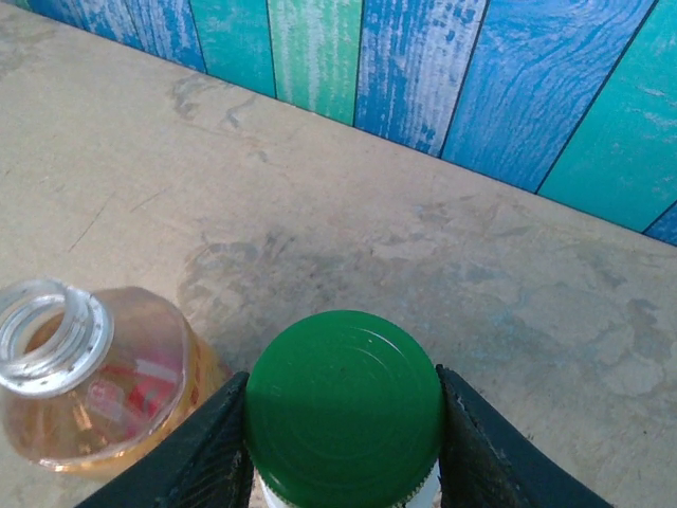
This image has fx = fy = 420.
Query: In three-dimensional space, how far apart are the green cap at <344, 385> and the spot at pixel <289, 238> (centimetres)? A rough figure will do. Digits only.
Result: 26
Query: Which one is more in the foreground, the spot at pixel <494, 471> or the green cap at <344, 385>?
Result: spot at pixel <494, 471>
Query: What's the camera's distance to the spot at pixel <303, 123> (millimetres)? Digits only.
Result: 410
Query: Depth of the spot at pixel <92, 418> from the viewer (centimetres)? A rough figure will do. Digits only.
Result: 13
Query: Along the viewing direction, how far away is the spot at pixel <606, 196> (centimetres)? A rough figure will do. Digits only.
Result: 35
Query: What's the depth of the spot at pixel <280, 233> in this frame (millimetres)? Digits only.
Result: 342
